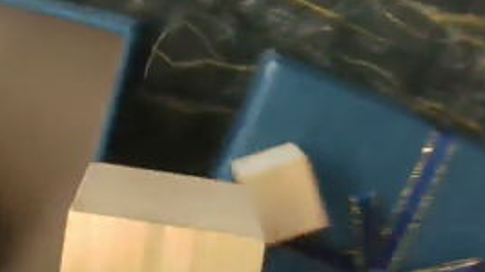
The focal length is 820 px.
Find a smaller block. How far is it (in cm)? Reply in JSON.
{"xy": [279, 194], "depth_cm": 31.0}
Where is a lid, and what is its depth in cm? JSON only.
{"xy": [433, 223], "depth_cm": 33.7}
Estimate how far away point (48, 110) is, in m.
0.371
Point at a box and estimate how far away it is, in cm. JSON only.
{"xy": [22, 84], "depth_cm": 37.1}
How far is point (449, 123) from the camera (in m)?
0.366
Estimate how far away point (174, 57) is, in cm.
37.0
